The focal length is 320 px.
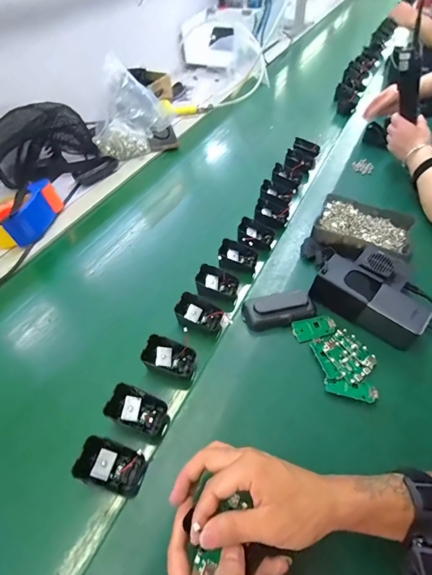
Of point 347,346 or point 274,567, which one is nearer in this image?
point 274,567

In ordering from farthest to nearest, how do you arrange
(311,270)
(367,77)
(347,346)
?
(367,77)
(311,270)
(347,346)

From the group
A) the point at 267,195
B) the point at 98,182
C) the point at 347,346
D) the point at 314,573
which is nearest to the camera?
the point at 314,573

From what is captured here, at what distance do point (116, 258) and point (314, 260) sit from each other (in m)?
0.356

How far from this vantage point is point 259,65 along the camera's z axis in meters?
1.068

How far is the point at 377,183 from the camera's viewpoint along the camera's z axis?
0.738 m

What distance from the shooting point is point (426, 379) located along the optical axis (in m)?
0.439

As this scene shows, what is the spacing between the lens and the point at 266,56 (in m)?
1.661

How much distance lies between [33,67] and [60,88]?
0.273ft

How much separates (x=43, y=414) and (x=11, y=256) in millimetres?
363

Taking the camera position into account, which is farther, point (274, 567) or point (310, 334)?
point (310, 334)

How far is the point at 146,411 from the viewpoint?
15.82 inches

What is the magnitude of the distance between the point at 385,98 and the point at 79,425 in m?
1.032

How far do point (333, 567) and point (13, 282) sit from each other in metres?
0.629

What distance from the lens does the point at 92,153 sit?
84.6 cm

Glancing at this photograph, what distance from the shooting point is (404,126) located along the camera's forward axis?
2.281 feet

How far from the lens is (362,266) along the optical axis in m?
0.491

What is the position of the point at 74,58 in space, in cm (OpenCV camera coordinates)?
(-45.4, -73.5, 103.9)

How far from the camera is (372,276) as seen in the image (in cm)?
48.1

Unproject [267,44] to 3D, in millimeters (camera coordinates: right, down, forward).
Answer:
(253, -1200, 1598)

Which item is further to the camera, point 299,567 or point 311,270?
point 311,270

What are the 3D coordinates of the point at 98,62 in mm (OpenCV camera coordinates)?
(-391, -748, 1075)

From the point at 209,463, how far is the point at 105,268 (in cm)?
40.0
